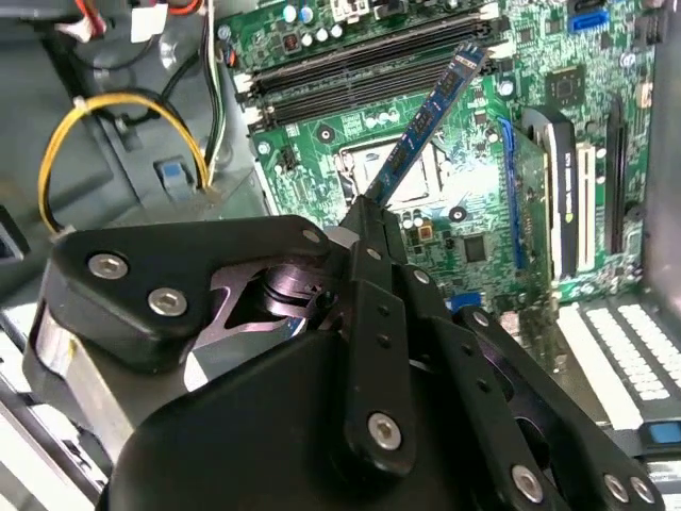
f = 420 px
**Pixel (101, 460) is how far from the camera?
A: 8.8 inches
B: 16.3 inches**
A

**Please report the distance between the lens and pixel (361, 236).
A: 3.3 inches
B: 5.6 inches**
B

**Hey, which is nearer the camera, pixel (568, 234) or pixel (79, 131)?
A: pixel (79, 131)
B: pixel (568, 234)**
B

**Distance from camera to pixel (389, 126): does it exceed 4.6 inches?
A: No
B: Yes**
B

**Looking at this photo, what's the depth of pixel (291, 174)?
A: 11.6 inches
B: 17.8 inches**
A

